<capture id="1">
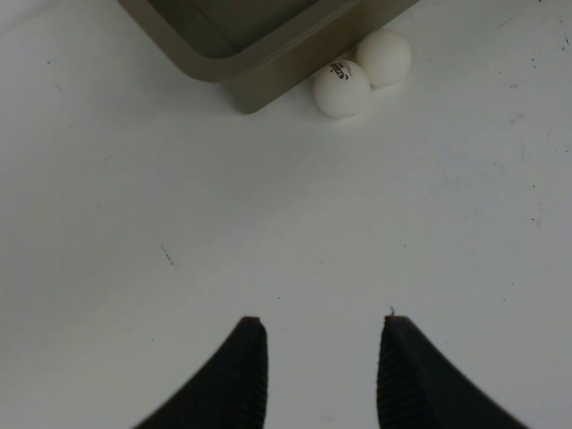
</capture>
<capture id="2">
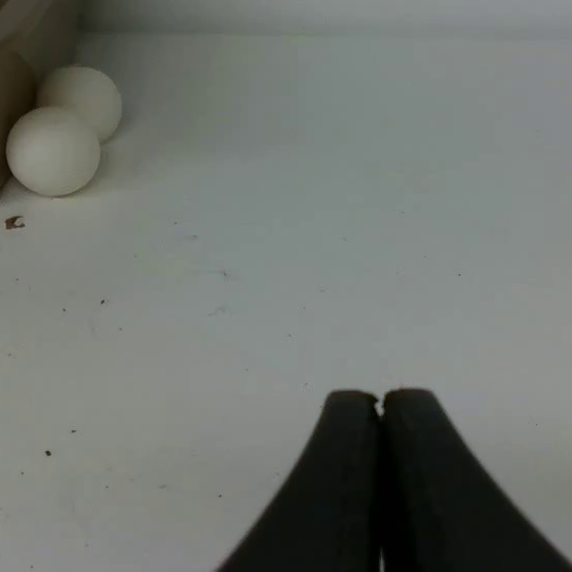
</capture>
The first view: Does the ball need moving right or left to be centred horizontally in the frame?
left
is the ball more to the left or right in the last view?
left
